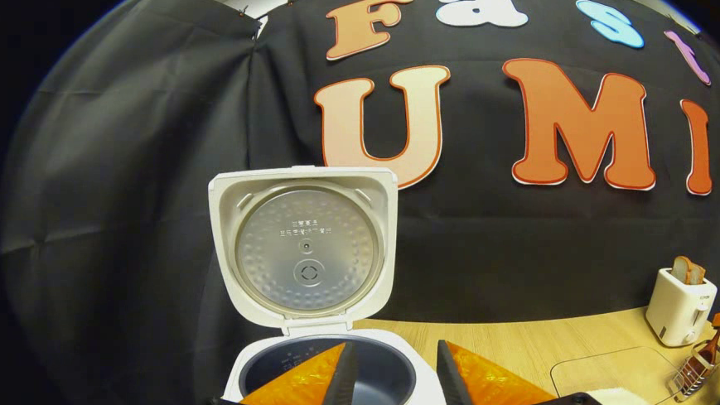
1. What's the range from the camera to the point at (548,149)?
40.4 centimetres
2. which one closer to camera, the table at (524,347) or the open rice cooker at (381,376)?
the open rice cooker
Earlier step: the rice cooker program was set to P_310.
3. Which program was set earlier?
The rice cooker program was set to P_310.
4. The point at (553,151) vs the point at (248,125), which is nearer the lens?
the point at (553,151)
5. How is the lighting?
Bright and fairly even
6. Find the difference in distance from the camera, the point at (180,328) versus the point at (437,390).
28.7 centimetres
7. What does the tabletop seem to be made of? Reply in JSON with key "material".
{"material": "wood"}
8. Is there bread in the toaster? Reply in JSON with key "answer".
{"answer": "yes"}
